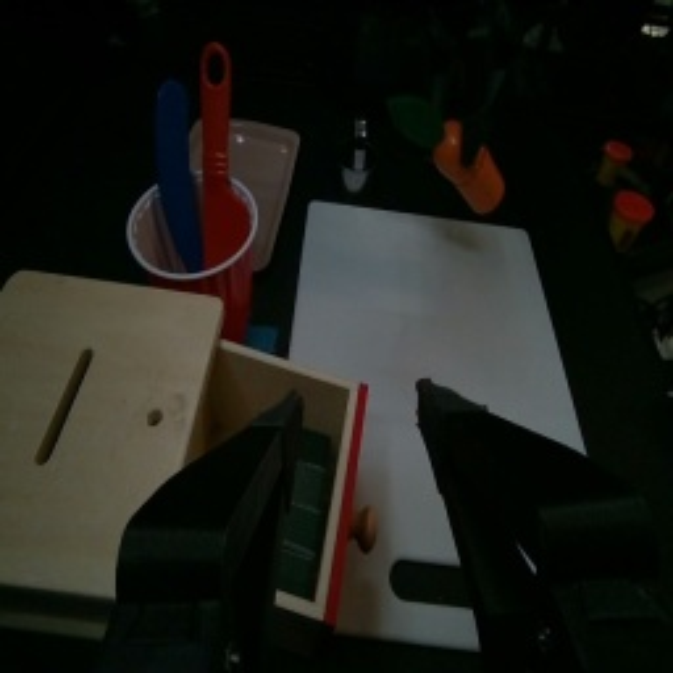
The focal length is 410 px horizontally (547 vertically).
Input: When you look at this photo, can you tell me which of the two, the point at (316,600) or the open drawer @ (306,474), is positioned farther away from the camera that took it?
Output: open drawer @ (306,474)
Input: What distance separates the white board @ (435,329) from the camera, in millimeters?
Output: 426
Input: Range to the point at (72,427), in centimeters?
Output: 23
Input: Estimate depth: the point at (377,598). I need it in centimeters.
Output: 30
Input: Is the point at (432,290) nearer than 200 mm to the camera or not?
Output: no
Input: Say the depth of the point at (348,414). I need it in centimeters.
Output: 26
